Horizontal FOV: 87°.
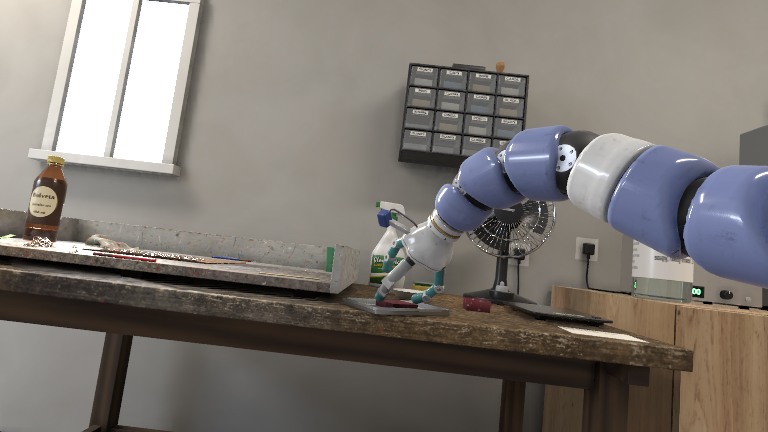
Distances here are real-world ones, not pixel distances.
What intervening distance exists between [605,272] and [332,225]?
979 mm

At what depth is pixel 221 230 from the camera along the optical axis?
144.3 centimetres

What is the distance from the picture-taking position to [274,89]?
4.918 ft

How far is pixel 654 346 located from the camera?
647mm

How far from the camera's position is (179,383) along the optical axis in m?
1.387

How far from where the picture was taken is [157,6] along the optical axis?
152.7 centimetres

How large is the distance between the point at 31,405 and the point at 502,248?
1659 millimetres

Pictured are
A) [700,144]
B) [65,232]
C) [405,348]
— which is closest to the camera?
[405,348]

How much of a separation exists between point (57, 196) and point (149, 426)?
84.7 cm

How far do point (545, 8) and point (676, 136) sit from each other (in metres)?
0.676

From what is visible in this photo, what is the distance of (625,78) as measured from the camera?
1499mm

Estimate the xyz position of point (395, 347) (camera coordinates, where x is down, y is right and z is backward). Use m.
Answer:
(0.243, 0.021, -0.747)

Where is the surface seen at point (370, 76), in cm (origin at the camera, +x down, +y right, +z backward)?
(-51.9, -5.0, -150.3)

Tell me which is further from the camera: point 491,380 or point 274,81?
point 274,81

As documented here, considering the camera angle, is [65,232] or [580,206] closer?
[580,206]

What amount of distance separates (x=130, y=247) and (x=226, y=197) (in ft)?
1.193

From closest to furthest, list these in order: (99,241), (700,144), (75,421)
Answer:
(99,241) < (75,421) < (700,144)

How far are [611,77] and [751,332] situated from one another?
3.409ft

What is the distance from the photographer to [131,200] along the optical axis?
145.6 cm

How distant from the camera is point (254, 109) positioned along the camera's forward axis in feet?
4.891

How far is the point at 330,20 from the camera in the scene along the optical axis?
1527 millimetres

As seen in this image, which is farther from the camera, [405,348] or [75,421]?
[75,421]

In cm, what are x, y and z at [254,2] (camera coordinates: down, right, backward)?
(-81.2, -49.2, -153.6)
